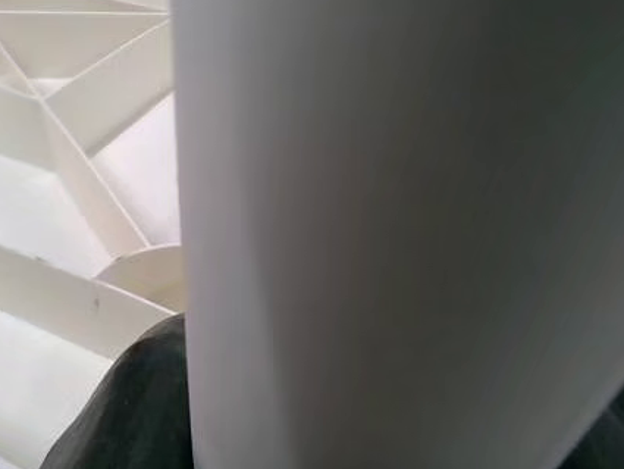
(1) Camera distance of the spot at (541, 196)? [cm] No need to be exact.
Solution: It's about 5 cm away.
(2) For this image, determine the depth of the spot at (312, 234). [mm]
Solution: Maybe 54 mm.
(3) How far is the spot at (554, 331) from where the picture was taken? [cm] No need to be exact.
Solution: About 6 cm.
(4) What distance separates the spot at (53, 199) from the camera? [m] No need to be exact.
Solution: The camera is 0.18 m from the spot at (53, 199).
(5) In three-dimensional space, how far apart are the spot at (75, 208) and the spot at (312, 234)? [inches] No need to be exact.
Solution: Just about 6 in.
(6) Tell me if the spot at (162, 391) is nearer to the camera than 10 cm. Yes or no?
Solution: yes
